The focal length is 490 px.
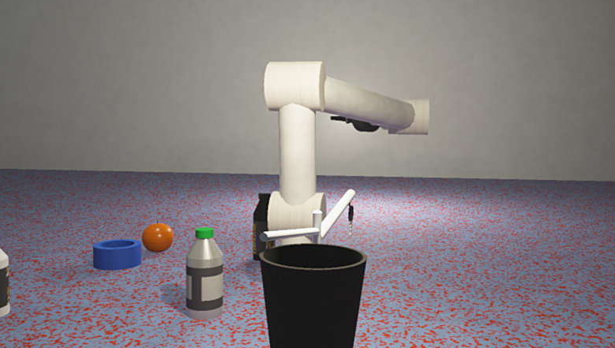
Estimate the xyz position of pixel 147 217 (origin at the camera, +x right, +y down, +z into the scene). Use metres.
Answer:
(-0.582, 0.158, 1.788)

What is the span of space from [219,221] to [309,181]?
0.934 m

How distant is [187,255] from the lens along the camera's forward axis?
829 millimetres

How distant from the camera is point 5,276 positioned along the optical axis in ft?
2.700

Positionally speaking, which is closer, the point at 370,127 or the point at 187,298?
the point at 187,298

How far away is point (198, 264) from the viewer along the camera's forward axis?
0.814 m

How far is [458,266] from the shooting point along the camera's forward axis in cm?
118.8

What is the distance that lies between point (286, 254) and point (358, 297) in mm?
80

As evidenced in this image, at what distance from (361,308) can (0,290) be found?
24.15 inches

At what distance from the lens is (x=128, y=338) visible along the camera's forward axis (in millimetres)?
740

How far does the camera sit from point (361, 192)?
264.7cm

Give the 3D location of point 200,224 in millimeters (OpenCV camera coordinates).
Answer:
(-363, 171, 1668)

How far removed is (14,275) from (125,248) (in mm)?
228

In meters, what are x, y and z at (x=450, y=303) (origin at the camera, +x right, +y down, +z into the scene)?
(0.266, 0.242, 0.924)

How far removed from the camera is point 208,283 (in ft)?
2.688

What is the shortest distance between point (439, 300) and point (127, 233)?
971mm

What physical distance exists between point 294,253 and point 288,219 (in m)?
0.426

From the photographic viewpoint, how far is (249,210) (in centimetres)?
199.2

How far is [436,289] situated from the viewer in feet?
3.309
